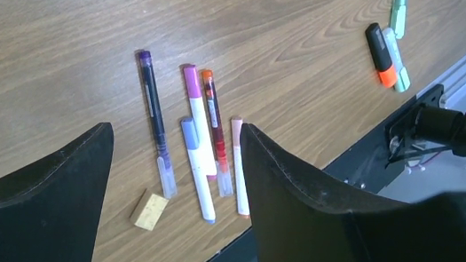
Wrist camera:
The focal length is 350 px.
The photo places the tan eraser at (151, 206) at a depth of 31.9 centimeters.
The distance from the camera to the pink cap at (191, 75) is 32.5 centimeters.
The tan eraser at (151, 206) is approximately 2.3 centimeters in width.
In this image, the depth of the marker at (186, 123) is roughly 33.2 centimeters.
